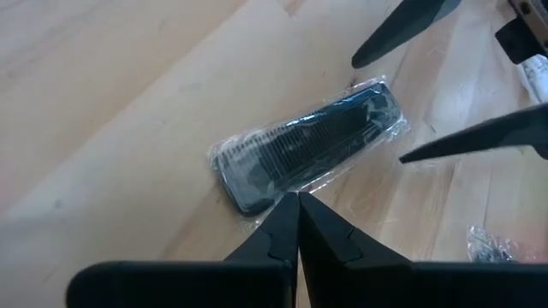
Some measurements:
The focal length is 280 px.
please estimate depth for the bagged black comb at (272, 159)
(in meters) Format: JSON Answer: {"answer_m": 0.12}
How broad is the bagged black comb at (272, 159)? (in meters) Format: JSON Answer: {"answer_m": 0.03}
